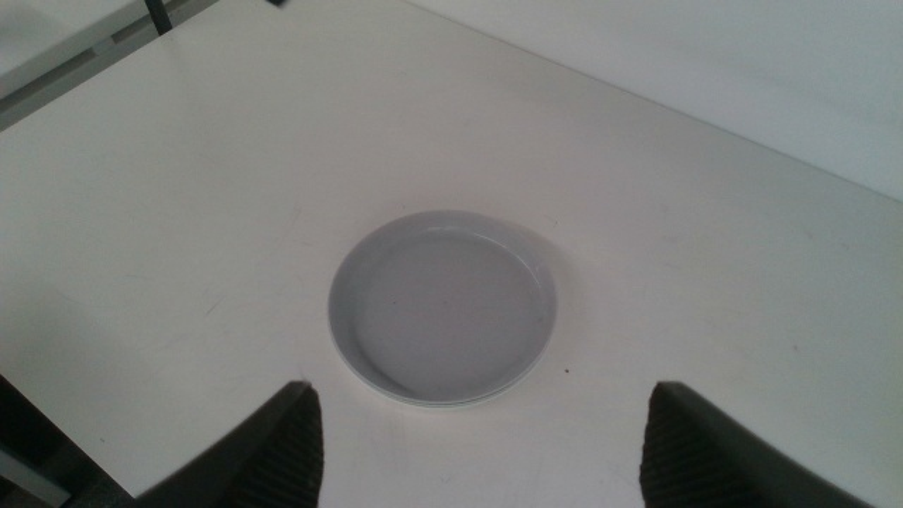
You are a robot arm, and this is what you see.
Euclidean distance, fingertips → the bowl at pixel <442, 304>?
41.2 cm.
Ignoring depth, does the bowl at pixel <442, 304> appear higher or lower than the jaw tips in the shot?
Higher.
